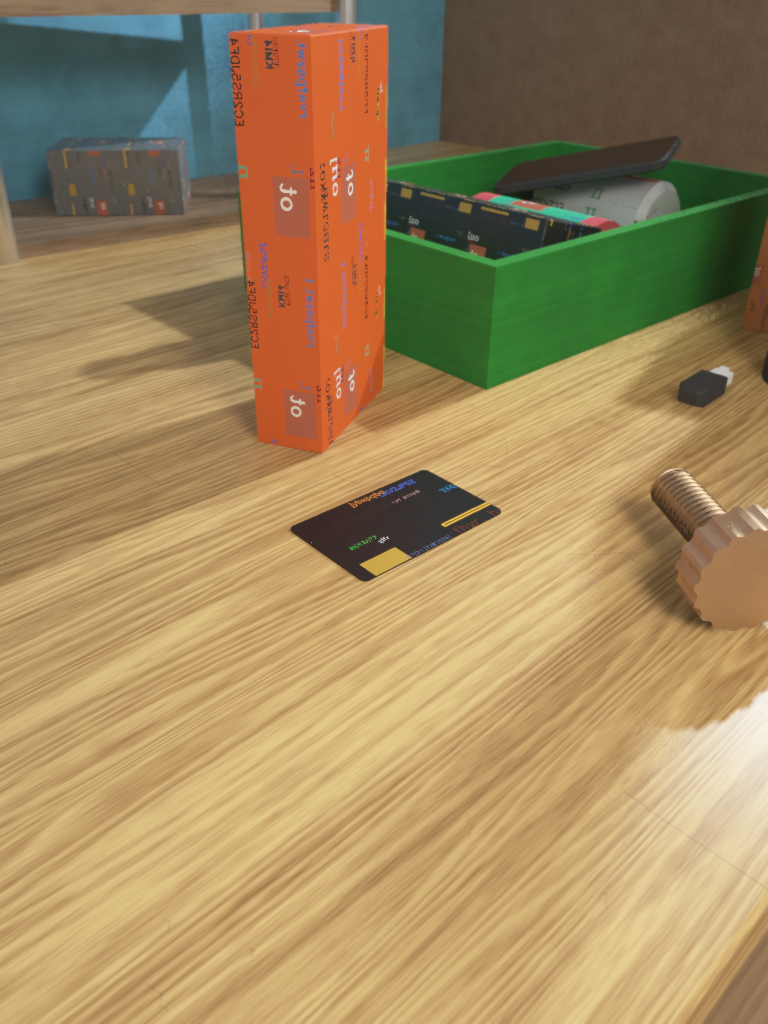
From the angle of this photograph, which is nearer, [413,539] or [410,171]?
[413,539]

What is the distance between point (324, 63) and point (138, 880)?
324 millimetres

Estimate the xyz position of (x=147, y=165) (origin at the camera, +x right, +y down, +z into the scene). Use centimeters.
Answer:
(-22.5, -32.9, 82.7)

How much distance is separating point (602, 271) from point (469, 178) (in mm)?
287

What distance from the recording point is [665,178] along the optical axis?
78.9 centimetres

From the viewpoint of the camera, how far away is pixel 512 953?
225mm

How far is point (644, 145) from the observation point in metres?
0.727

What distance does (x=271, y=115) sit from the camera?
1.235 feet

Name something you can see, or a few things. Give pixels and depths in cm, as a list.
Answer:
- card (394,524): 39.8 cm
- box (119,176): 83.0 cm

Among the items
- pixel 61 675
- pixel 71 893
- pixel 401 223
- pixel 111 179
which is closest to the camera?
pixel 71 893

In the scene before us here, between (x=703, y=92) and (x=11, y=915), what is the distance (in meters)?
1.096

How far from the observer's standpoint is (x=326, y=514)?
404 millimetres

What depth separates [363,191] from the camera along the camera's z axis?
43.9 centimetres

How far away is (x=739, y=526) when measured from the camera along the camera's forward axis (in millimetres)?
317

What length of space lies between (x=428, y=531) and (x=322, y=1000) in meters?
0.214

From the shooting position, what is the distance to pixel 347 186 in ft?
1.375

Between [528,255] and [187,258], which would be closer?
[528,255]

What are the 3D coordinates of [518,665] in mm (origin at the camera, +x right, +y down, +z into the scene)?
(49, 56, 319)
